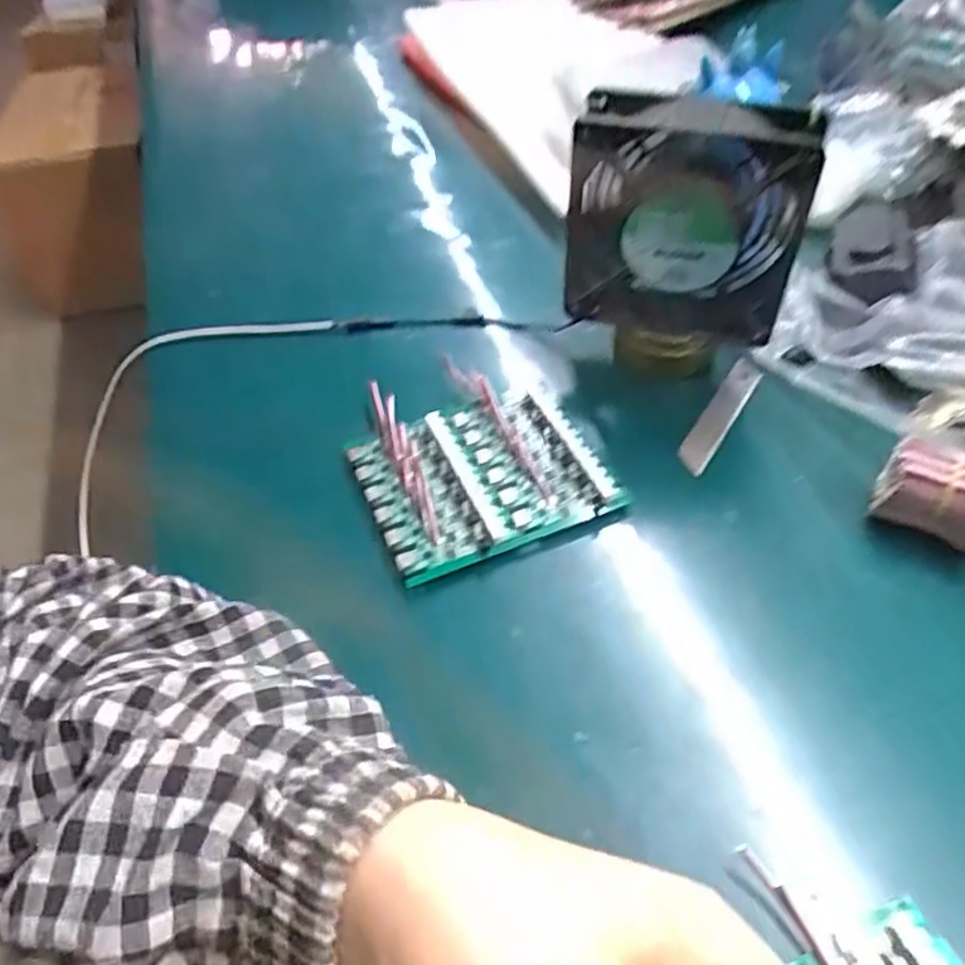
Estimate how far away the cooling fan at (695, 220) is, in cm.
41.7
